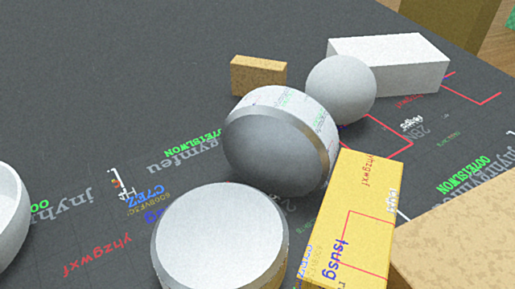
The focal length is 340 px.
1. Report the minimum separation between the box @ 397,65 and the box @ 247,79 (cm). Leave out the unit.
5.9
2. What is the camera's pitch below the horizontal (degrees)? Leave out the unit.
42
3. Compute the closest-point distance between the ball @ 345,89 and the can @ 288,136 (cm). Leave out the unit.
5.5
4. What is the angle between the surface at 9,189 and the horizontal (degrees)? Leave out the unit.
65
